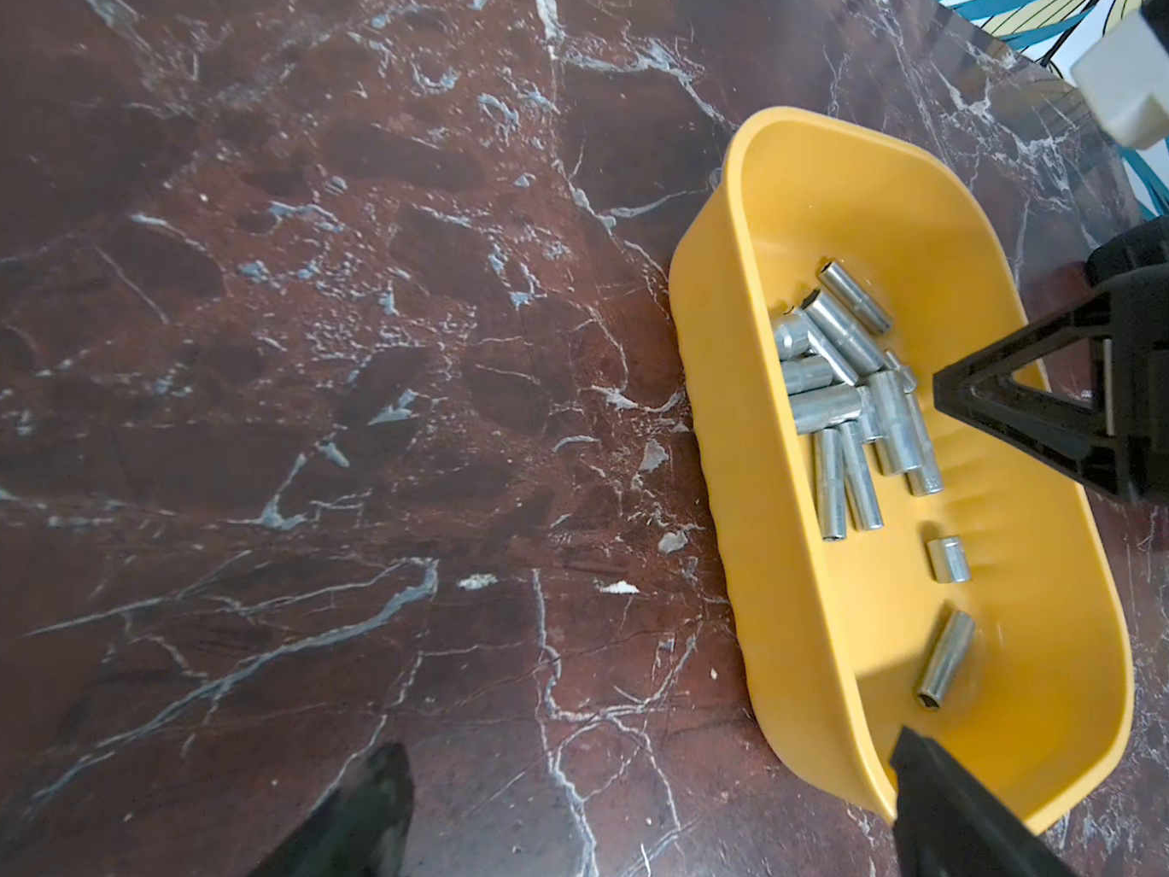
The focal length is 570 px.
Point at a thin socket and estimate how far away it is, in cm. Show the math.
Location: (831, 275)
Opposite edges: (823, 266), (887, 330)
Size in pixels = √((887 − 823)² + (330 − 266)²) = 91 px
True size ≈ 4.7 cm
Depth = focal length × true size / size in pixels = 570 × 4.7 / 91 = 29.4 cm
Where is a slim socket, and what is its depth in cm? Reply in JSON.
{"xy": [859, 481], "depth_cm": 26.3}
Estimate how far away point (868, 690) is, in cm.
24.4
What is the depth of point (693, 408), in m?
0.231
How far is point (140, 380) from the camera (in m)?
0.153
